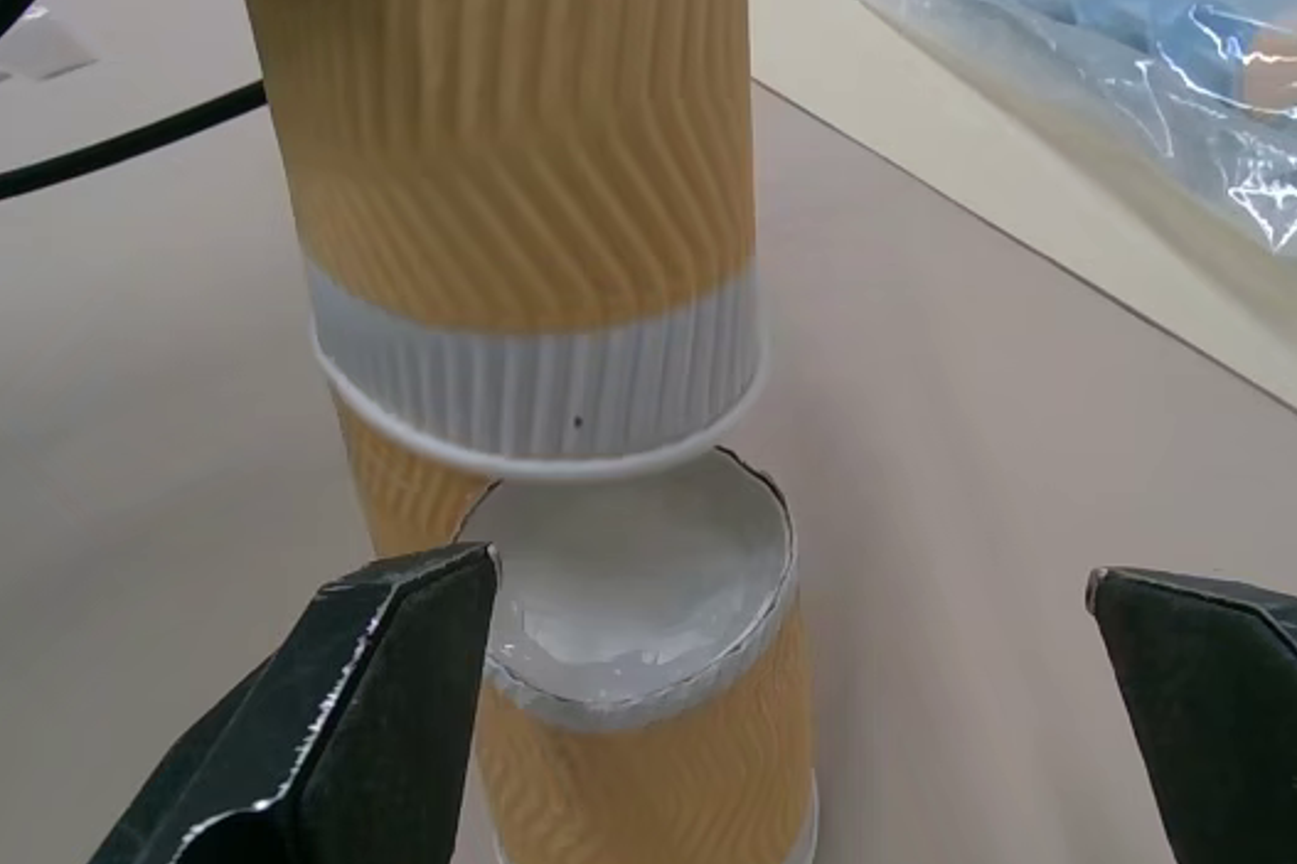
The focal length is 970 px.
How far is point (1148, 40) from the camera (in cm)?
37.6
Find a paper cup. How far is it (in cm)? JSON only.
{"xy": [513, 124], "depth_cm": 9.7}
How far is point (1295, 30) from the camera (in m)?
0.372
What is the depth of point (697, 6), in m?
0.099
